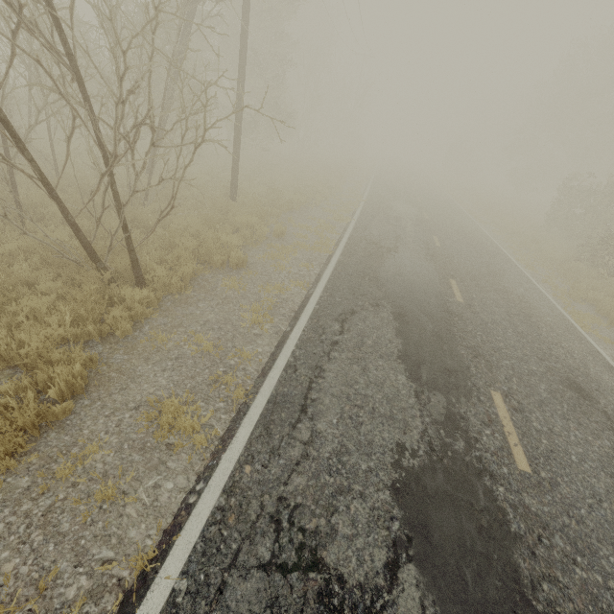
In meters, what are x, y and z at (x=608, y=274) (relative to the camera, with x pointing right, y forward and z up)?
(12.97, 13.20, 1.38)

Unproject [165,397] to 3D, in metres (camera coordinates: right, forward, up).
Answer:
(-1.93, 4.19, -1.24)

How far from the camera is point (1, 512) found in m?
2.83

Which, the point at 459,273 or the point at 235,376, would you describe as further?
the point at 459,273

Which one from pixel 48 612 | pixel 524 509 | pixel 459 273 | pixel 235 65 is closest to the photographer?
pixel 48 612

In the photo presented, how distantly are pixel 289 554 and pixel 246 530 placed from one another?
46 centimetres

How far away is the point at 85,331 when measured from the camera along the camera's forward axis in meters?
4.72

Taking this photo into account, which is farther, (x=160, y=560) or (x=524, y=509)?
(x=524, y=509)

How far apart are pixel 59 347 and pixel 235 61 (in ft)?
80.4

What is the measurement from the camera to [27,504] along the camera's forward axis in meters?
2.92

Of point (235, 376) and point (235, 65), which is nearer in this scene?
point (235, 376)

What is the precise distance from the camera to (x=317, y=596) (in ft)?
8.57

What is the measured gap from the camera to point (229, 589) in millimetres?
2562

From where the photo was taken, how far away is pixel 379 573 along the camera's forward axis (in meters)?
2.82

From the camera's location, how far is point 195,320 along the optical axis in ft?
18.8

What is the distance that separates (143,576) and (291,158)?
26.5 m

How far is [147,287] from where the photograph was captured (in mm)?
5797

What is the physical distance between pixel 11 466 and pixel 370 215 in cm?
1467

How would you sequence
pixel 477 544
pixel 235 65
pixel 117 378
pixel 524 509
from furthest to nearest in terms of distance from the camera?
pixel 235 65 > pixel 117 378 > pixel 524 509 > pixel 477 544

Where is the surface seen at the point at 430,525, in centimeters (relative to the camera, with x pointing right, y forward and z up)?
(131, 326, -231)

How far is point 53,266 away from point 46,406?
149 inches
